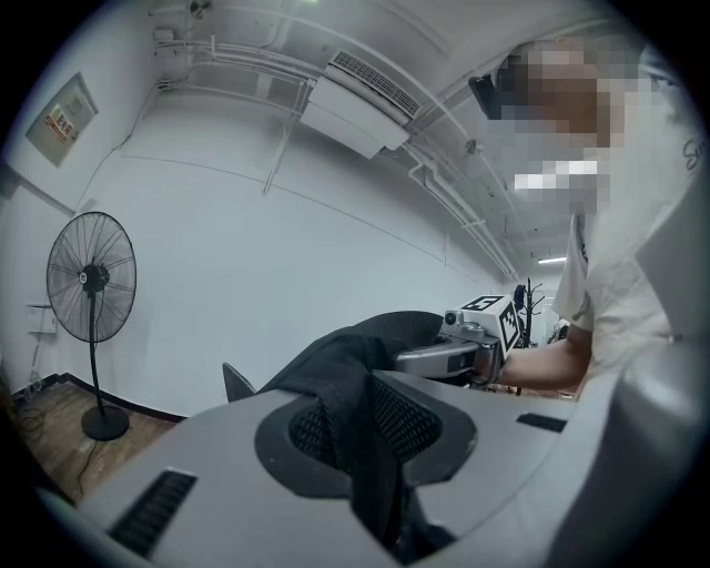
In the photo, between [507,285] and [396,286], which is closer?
[396,286]

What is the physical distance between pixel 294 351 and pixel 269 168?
5.479 feet

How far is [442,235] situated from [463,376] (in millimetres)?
2844

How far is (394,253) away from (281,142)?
5.611 ft

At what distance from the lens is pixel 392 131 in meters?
1.24

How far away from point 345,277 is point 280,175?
116.4cm

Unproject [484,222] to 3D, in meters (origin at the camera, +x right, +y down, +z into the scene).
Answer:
(1.987, -1.009, 2.182)

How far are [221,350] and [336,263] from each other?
1231mm

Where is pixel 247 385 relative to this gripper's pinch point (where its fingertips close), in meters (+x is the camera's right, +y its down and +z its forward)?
(-0.457, 0.353, 0.442)

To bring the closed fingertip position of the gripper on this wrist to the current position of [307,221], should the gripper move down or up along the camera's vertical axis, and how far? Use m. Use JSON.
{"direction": "up", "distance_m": 0.652}

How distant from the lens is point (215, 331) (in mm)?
1022

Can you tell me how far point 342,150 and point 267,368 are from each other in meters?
2.41

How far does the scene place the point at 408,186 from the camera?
7.207 feet

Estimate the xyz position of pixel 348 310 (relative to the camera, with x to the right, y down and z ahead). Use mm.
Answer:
(-90, 232, 1610)

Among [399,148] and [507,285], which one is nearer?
[399,148]

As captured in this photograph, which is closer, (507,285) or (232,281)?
(232,281)

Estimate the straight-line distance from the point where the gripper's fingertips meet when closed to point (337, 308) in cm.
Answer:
146.8

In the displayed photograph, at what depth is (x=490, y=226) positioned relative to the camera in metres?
3.00

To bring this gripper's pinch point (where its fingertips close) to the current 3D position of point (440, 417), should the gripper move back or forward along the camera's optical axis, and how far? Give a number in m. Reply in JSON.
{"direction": "back", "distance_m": 0.052}

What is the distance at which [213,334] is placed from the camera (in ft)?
3.31

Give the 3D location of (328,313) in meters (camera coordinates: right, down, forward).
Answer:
(-0.267, 0.250, 1.508)

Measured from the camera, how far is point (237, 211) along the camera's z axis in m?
1.13

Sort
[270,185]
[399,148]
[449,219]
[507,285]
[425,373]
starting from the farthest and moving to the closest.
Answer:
[507,285] > [449,219] > [399,148] > [270,185] > [425,373]

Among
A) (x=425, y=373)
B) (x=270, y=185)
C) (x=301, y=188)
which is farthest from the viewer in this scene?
(x=301, y=188)

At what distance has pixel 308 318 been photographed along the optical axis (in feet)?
4.63

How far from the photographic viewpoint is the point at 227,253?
3.588ft

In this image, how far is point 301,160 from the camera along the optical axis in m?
1.42
